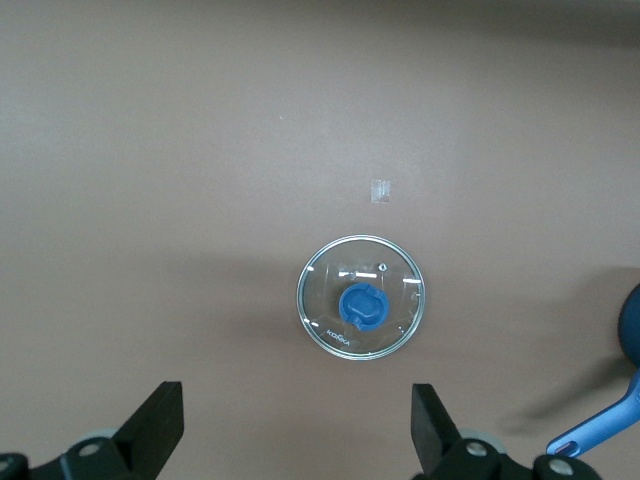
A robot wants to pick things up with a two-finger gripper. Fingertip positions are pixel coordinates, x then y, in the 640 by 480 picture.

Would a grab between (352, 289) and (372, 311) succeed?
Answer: No

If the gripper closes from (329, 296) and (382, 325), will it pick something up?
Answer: Yes

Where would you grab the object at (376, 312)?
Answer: [[331, 312], [391, 290]]

